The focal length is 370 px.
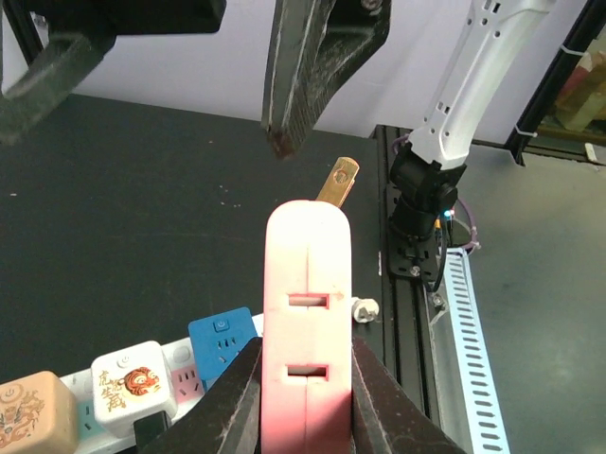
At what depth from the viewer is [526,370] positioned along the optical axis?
0.445 m

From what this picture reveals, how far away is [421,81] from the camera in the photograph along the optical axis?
0.739 metres

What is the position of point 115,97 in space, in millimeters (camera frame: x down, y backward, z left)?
(-286, -797, 407)

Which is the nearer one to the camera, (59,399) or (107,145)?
(59,399)

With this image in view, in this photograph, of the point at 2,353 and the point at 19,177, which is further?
the point at 19,177

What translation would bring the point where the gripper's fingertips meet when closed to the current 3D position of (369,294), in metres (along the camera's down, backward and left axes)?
(0.054, -0.400, -0.087)

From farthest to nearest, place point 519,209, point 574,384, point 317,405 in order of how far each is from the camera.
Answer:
point 519,209 → point 574,384 → point 317,405

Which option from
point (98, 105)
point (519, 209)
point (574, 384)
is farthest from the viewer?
point (98, 105)

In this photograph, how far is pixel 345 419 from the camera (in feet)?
0.217

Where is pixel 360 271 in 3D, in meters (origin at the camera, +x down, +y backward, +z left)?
(0.059, -0.521, -0.079)

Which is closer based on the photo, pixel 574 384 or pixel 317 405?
pixel 317 405

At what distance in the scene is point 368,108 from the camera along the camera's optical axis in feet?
2.564

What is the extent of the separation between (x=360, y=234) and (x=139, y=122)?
1.582 feet

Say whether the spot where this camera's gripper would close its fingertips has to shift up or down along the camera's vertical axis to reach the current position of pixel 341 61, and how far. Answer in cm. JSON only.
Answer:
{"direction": "up", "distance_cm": 8.6}

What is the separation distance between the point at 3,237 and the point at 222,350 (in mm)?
385

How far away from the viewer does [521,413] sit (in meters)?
0.408

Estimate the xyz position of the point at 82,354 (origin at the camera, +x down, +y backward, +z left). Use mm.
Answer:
(136, -402, 241)

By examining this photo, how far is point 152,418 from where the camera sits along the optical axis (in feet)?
0.991

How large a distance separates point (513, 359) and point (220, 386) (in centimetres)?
49.0

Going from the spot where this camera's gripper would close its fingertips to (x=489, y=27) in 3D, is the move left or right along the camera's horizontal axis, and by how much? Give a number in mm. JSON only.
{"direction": "right", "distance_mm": 179}

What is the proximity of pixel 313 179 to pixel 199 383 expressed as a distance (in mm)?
395

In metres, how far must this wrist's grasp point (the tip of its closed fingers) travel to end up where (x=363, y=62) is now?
0.099

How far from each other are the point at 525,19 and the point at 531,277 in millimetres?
362

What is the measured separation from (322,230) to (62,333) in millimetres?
459

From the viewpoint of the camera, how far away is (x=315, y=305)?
69 millimetres

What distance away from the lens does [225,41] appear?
2.314ft

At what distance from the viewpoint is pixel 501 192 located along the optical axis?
686 millimetres
